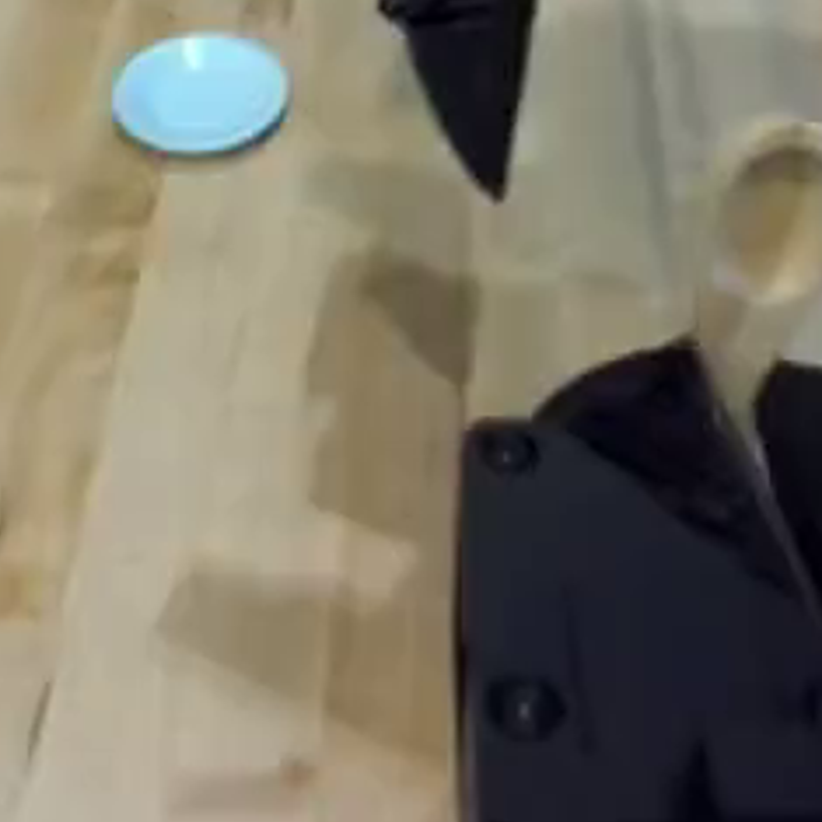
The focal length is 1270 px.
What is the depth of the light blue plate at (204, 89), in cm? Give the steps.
Physical size ~ 7.9 cm
Edges: (113, 94), (285, 94)
Size in the image = 285 - 113 = 172 px
Distance from the camera = focal length * physical size / size in the image = 1270 * 7.9 / 172 = 58.3 cm
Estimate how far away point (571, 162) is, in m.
0.58
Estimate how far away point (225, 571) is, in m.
0.44
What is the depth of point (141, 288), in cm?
52.5
